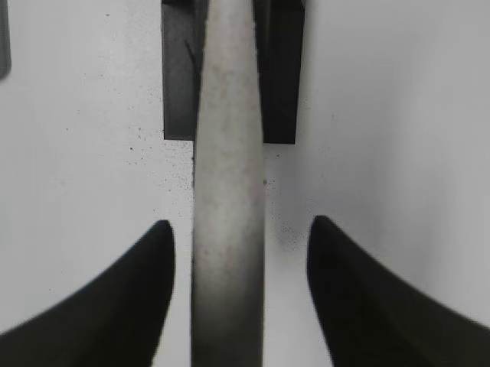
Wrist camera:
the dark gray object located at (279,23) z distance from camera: 21 cm
